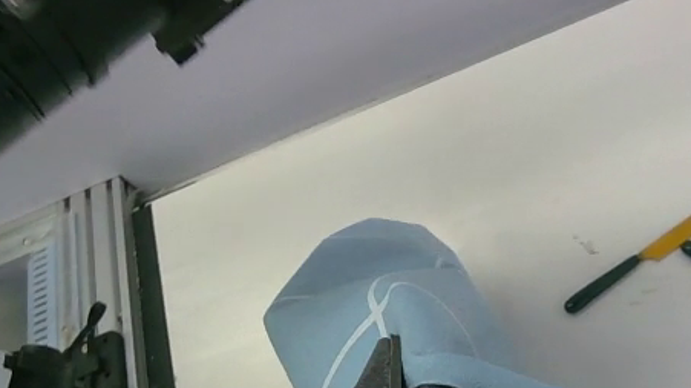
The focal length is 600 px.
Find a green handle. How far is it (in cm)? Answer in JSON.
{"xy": [579, 299], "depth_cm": 53.9}
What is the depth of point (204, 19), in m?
0.189
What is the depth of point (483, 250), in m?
0.587
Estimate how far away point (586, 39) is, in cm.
66.4
